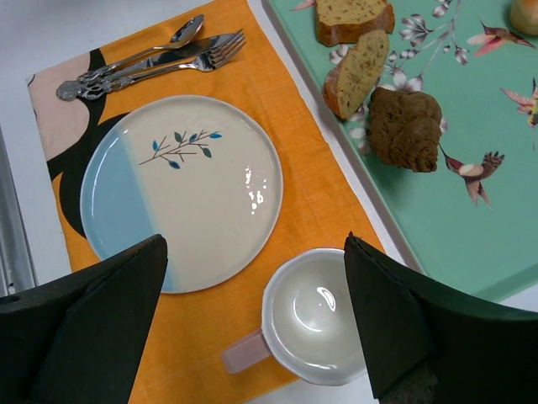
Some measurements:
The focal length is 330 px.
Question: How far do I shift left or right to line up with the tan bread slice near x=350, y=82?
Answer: 83 millimetres right

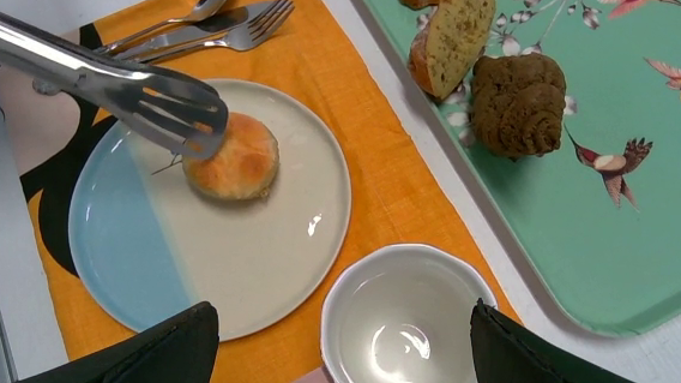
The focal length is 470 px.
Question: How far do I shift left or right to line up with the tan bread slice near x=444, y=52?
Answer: 62 millimetres right

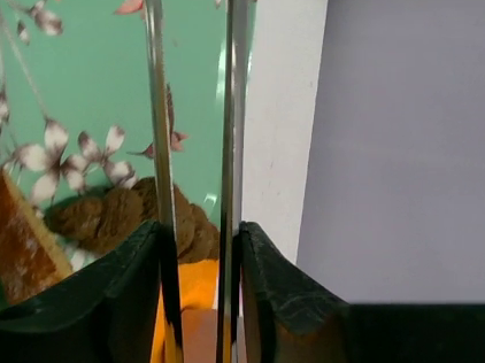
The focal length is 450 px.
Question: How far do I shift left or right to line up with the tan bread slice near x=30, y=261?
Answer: 81 millimetres left

